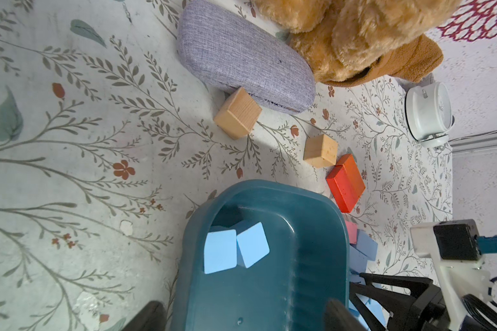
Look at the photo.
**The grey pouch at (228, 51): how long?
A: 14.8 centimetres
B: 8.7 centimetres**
A

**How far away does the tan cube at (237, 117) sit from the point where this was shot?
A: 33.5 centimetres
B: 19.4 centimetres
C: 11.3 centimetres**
B

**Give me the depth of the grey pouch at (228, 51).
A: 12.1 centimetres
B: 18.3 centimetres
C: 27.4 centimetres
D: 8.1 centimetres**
B

